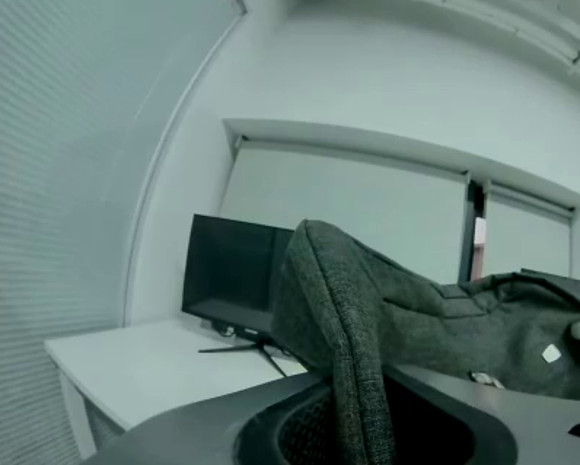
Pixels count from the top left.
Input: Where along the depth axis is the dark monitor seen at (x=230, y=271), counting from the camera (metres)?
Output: 0.767 m.
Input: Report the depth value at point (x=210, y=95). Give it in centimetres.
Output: 104.2 cm.
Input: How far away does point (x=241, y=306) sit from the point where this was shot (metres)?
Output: 0.742 m.
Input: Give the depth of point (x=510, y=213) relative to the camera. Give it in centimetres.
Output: 81.8 cm.
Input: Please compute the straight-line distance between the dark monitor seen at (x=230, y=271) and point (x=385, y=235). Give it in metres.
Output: 0.679 m.
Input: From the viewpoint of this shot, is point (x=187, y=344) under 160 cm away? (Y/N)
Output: Y.
